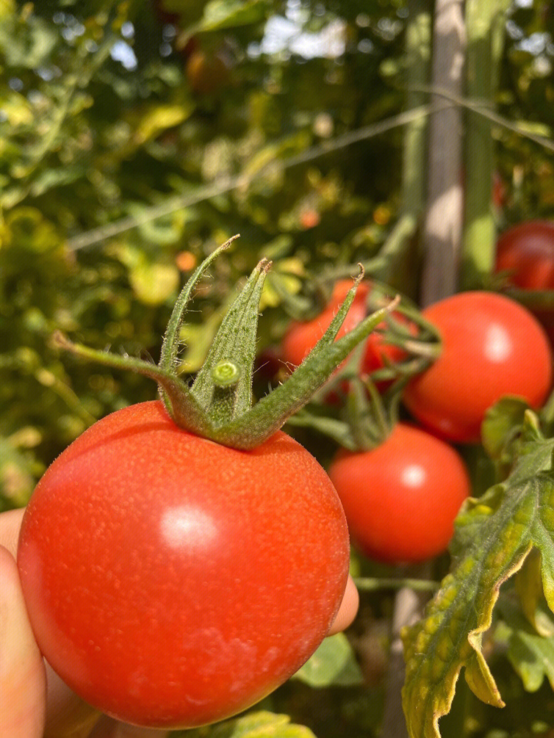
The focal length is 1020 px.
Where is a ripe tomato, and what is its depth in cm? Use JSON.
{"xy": [179, 567], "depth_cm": 14.8}
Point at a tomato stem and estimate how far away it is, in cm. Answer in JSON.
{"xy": [234, 366], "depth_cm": 15.6}
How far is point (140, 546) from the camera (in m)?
0.148
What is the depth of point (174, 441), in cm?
15.6
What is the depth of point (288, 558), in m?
0.152
